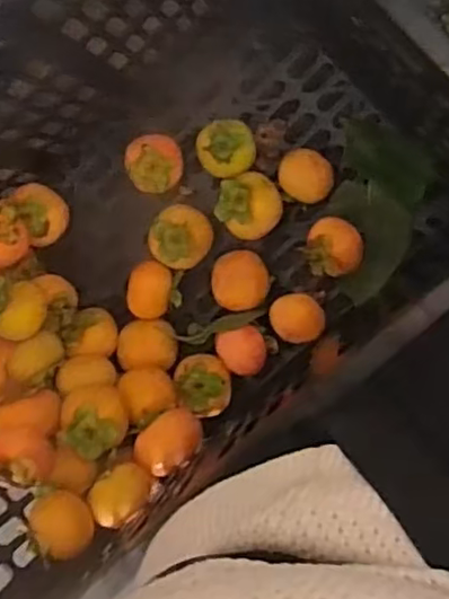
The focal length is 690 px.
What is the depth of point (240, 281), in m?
0.660
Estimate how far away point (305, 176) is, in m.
0.649
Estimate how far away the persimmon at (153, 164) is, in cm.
68.9
